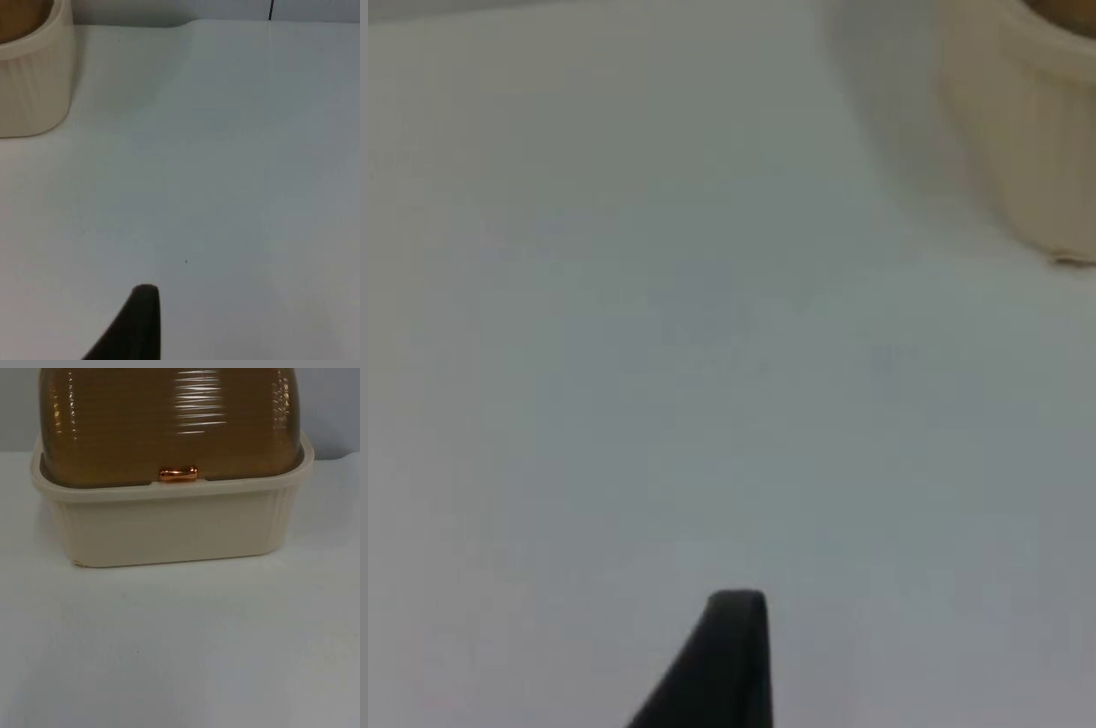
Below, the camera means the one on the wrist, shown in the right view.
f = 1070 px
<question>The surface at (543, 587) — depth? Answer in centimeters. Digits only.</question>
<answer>44.7</answer>
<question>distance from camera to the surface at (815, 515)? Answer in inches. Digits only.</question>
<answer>17.9</answer>
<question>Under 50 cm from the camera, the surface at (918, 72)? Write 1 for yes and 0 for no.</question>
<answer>0</answer>
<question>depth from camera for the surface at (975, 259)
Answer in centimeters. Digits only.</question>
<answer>54.4</answer>
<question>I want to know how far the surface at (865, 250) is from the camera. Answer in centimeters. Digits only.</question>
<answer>55.8</answer>
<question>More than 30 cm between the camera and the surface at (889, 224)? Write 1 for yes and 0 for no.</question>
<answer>1</answer>
